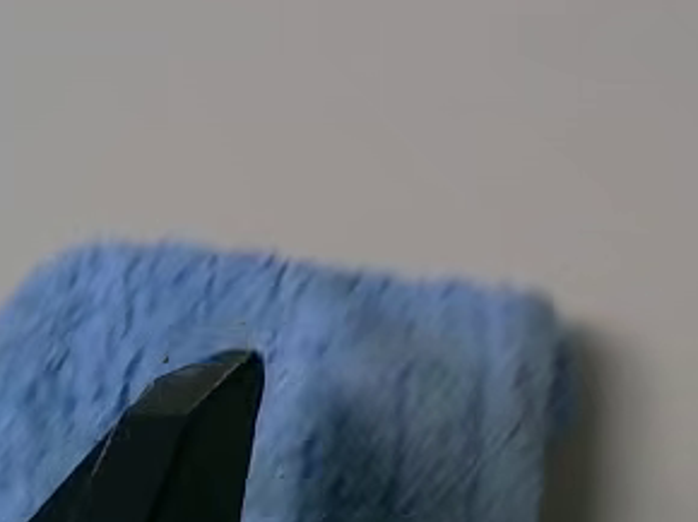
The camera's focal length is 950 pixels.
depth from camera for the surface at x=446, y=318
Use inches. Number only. 5.9
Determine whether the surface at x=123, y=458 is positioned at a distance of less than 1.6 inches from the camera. nope
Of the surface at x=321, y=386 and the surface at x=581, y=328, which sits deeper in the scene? surface at x=581, y=328
